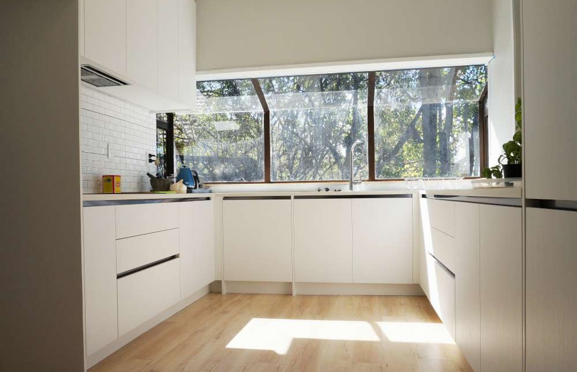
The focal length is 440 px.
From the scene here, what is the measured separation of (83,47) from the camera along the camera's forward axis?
239 cm

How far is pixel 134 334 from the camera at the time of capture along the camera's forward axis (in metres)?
2.68

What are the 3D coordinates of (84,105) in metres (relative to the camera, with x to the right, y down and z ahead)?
(-1.42, -0.56, 3.04)

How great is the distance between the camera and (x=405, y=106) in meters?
4.23

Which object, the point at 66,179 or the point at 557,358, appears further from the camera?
the point at 66,179

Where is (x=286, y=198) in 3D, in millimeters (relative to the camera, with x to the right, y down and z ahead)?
(-15, 110, 3818)

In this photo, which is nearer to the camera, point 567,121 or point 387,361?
point 567,121

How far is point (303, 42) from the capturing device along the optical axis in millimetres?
4035

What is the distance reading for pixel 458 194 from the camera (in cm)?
213

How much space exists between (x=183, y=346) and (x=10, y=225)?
1125mm

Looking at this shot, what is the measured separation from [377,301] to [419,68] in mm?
2168

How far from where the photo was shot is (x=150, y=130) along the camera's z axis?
3994 millimetres

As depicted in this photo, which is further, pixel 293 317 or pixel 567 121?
pixel 293 317

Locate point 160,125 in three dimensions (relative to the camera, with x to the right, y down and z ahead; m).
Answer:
(-1.27, -0.60, 4.32)

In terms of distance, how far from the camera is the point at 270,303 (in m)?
3.50

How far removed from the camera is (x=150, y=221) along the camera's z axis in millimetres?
2795

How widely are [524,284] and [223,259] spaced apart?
2.94 meters

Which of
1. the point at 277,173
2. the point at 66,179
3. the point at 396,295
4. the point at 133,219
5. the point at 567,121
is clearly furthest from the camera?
the point at 277,173

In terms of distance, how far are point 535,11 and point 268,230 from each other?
290 centimetres

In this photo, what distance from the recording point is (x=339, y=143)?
4.37 m

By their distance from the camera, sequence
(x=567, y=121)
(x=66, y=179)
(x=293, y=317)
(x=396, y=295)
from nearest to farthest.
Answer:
(x=567, y=121), (x=66, y=179), (x=293, y=317), (x=396, y=295)

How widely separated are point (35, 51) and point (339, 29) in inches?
103

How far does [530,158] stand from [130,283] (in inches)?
84.8
